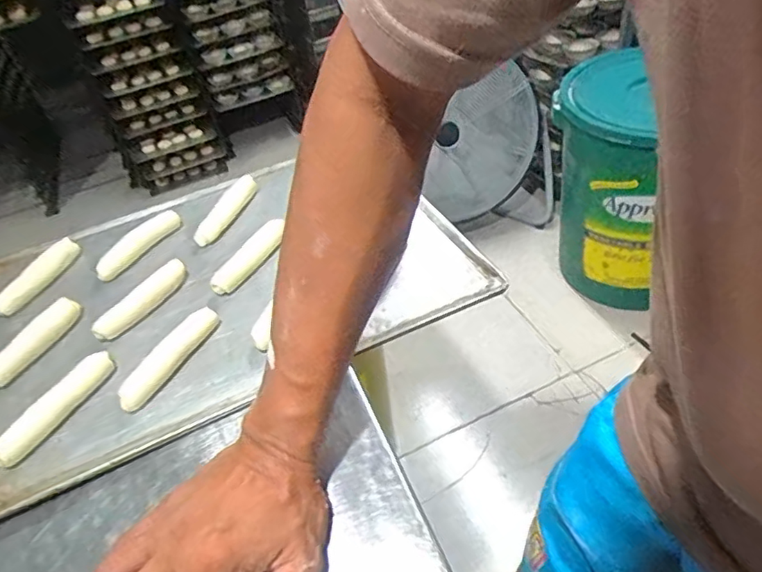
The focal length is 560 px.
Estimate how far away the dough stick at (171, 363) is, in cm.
46.6
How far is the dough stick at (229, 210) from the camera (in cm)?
60.7
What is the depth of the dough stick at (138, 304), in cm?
50.9
